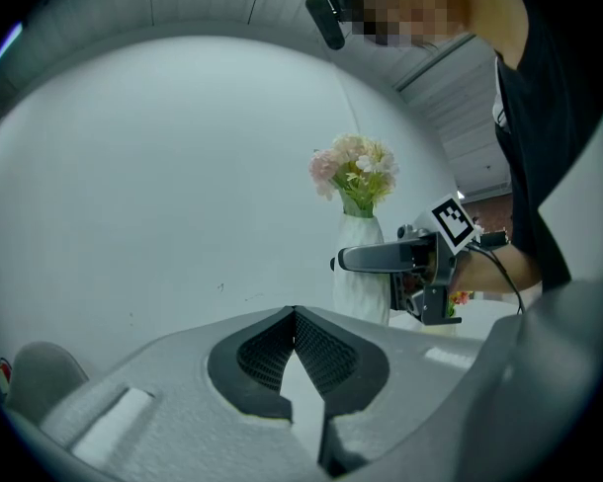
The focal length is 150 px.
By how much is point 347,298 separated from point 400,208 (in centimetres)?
63.1

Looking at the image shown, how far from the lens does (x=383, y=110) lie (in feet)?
2.28

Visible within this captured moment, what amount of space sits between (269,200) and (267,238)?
0.320 ft

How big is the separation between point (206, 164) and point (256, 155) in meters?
0.14

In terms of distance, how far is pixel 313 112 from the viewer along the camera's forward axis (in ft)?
1.50

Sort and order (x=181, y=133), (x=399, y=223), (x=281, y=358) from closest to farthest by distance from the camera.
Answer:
(x=281, y=358)
(x=181, y=133)
(x=399, y=223)

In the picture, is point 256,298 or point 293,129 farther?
point 293,129

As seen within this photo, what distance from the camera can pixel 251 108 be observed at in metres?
0.36

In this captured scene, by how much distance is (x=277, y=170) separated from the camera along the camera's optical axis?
384 mm

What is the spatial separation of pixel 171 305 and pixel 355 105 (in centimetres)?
106.5

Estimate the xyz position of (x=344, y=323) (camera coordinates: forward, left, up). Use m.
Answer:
(0.082, -0.026, -0.050)

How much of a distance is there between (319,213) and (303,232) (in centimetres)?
7.7

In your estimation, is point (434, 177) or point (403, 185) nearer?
point (403, 185)

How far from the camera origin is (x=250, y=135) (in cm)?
36.1

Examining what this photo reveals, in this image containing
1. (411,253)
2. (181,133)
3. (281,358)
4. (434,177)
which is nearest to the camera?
(281,358)

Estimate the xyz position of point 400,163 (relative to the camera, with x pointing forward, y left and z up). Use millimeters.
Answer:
(662, -540, 414)

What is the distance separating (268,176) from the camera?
37.3 centimetres

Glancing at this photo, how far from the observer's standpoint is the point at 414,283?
16.2 cm

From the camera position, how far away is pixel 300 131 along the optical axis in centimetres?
42.4

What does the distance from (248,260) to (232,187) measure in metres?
0.18

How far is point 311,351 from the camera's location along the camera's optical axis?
3.38 inches

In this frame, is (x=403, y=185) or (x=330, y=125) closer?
(x=330, y=125)

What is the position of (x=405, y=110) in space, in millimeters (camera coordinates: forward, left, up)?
(909, -959, 1179)
